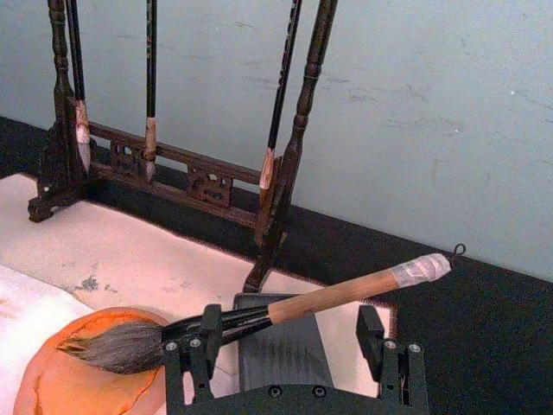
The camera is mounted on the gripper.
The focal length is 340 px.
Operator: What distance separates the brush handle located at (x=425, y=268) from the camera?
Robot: ~20.6 cm
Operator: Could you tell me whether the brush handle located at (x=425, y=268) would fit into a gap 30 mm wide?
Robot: yes
